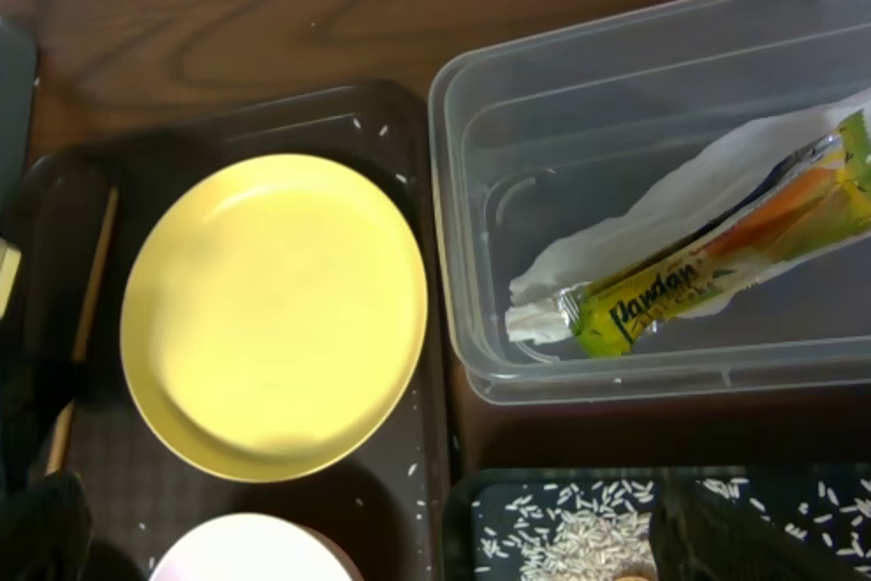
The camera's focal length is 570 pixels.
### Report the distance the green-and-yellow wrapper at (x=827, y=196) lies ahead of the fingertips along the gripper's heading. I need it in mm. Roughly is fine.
155

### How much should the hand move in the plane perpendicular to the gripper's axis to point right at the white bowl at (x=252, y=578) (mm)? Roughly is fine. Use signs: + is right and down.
(-60, 184)

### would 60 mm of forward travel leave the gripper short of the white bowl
yes

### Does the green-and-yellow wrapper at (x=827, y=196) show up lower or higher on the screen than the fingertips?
higher

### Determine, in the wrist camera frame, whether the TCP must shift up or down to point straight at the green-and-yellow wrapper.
up

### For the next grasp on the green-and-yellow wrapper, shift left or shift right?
right

